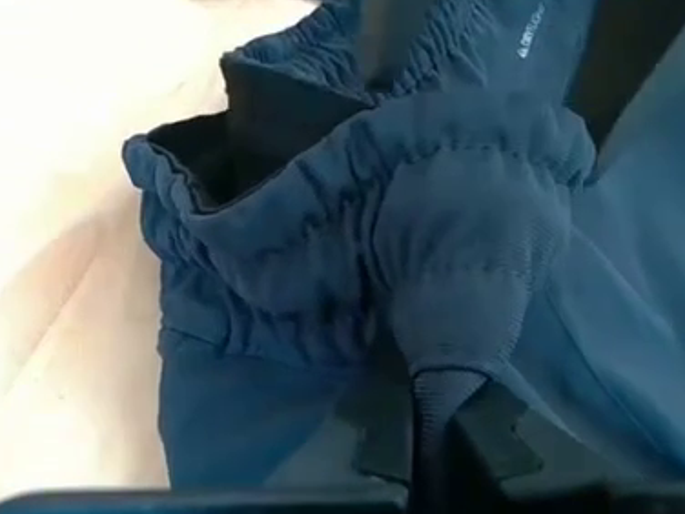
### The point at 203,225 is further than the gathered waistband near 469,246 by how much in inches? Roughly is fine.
1

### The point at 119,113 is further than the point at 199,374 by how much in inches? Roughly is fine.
2

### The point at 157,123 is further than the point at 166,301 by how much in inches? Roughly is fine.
2

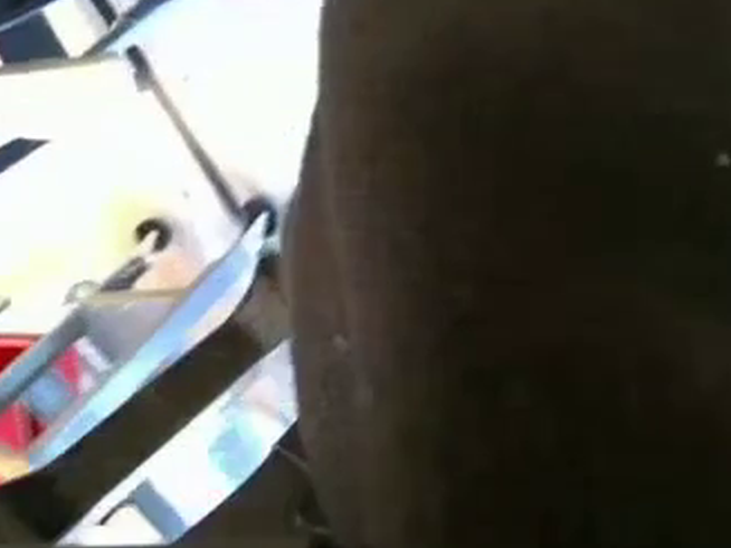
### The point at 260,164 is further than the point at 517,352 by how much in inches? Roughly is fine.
69

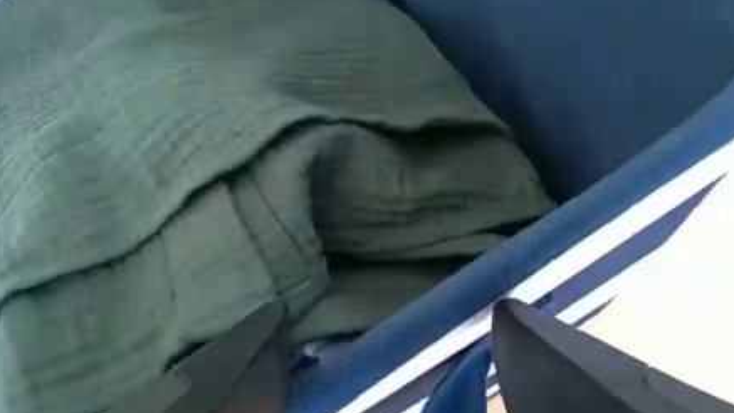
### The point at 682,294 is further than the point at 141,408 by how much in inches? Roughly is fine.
10

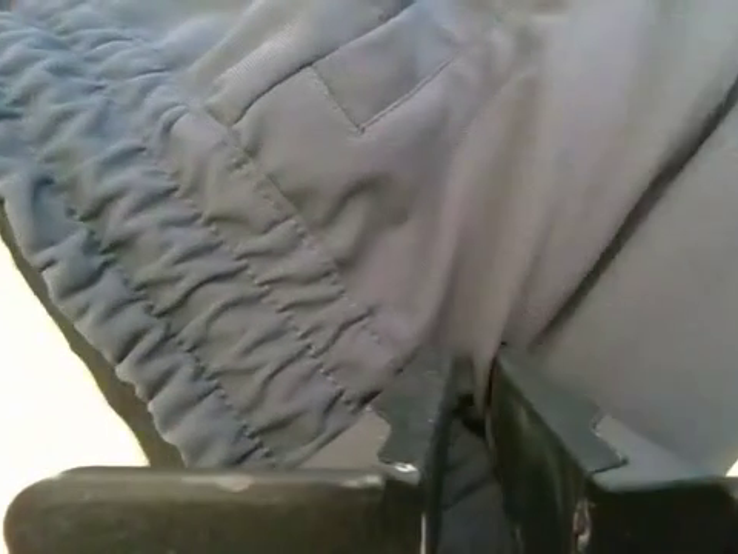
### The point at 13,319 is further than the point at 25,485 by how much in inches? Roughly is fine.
1

